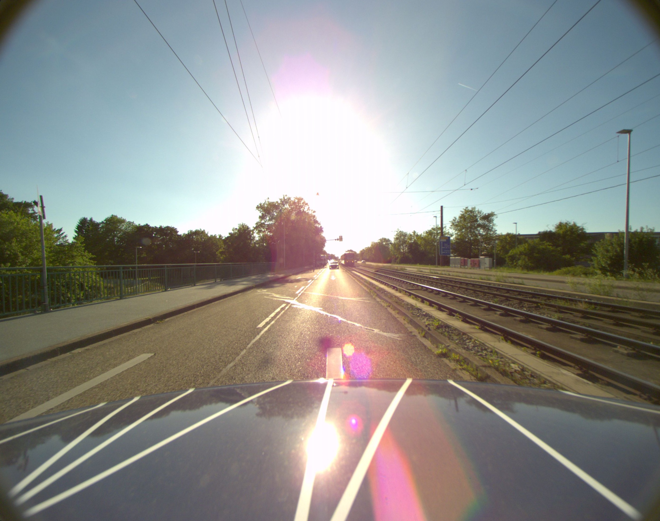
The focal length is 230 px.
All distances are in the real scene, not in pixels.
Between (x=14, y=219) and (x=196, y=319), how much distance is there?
31850mm

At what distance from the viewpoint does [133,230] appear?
74194 mm

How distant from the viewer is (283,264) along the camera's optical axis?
142ft

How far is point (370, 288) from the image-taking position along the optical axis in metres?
12.1

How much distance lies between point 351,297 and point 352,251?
4723cm

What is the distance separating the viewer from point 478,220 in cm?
5136

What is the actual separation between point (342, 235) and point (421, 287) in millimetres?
32480

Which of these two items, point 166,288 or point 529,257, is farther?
point 529,257

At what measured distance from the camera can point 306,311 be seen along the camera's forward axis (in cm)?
782

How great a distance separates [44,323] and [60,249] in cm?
3021

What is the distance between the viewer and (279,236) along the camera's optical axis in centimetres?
4616

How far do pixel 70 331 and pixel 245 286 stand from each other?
30.1ft

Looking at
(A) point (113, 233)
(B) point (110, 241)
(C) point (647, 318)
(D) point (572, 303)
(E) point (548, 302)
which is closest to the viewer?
(C) point (647, 318)

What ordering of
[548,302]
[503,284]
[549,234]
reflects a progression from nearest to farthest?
[548,302], [503,284], [549,234]

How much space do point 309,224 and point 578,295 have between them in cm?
5129

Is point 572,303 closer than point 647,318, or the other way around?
point 647,318

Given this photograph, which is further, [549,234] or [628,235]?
[549,234]

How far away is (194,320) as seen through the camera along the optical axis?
6977mm

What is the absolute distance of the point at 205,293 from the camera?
11.4m

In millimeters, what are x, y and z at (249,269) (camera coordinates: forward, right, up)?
(22926, -8127, -655)

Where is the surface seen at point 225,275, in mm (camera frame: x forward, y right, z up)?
(17885, -8162, -952)

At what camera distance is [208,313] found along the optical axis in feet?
25.9

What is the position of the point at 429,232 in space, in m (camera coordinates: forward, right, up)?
(65.35, 27.69, 8.66)
